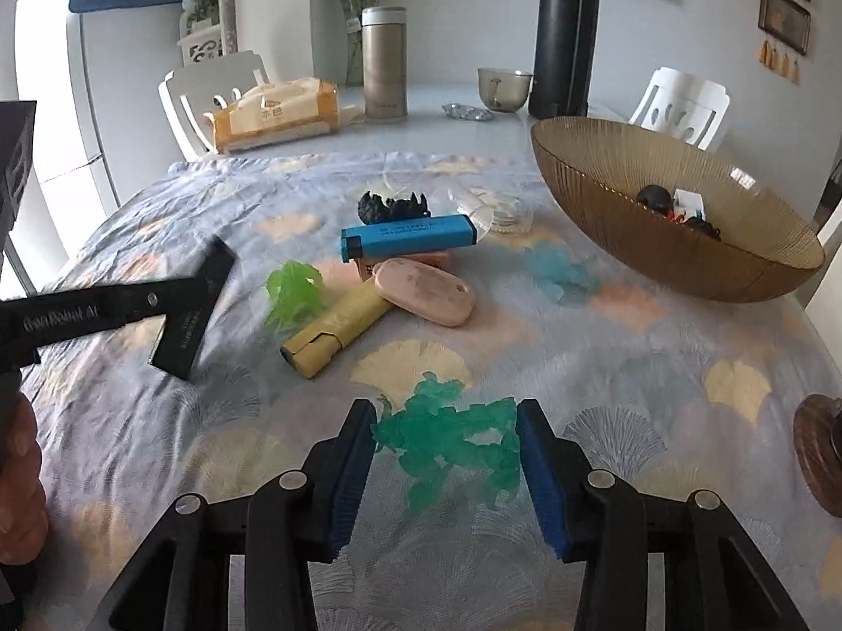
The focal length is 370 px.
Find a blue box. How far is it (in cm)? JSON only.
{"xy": [408, 238], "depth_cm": 20.8}
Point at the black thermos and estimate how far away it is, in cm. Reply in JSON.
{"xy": [569, 23], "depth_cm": 42.9}
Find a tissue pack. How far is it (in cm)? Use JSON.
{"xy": [277, 116], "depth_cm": 43.2}
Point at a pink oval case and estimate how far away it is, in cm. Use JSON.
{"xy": [426, 290], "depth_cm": 19.7}
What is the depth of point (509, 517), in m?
0.124
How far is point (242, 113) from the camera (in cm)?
41.6
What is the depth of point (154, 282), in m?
0.132
